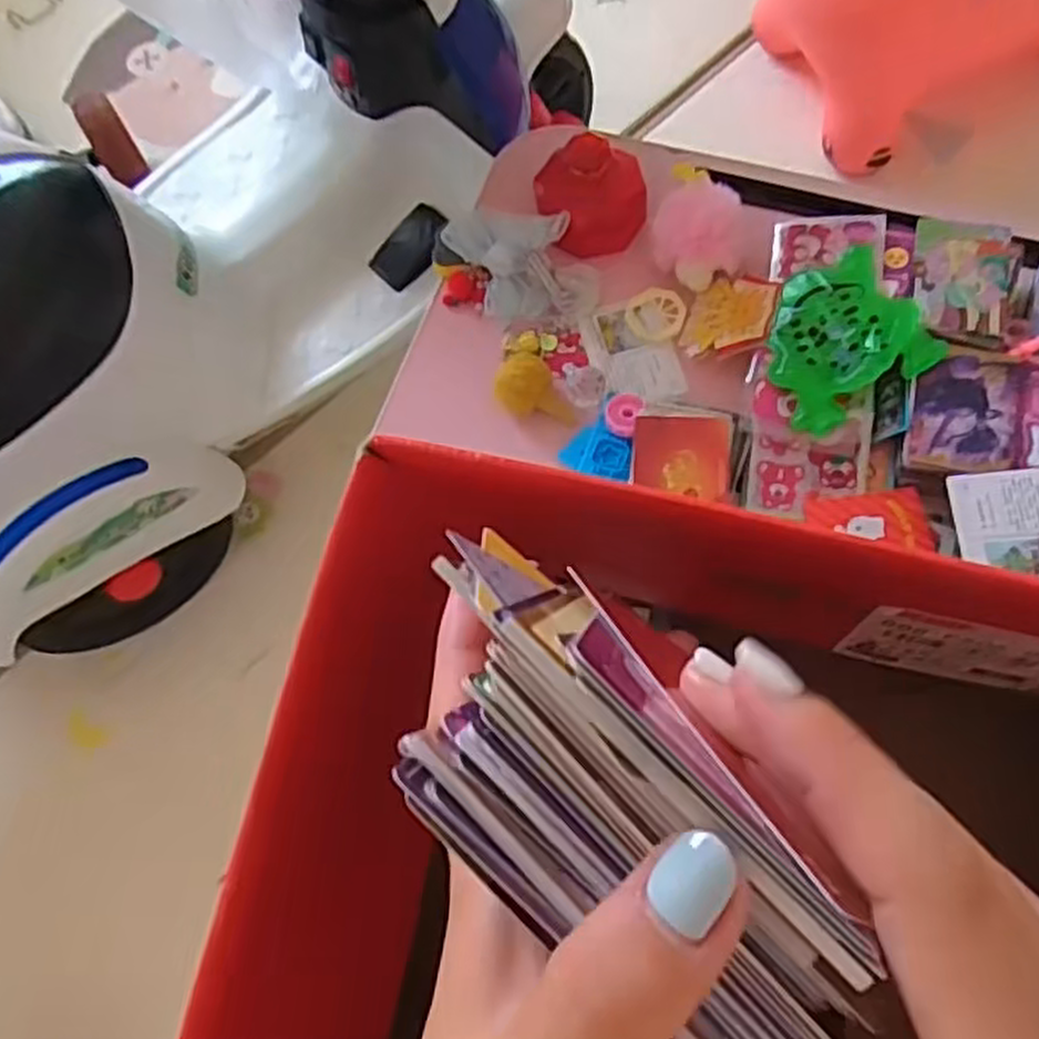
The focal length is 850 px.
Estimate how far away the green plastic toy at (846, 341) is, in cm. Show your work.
Edge pixels: (775, 387), (910, 299)
Physical size ~ 10.7 cm
Size in pixels = sqrt((910 - 775)**2 + (387 - 299)**2) = 161 px
Depth = focal length * physical size / size in pixels = 850 * 10.7 / 161 = 56.5 cm
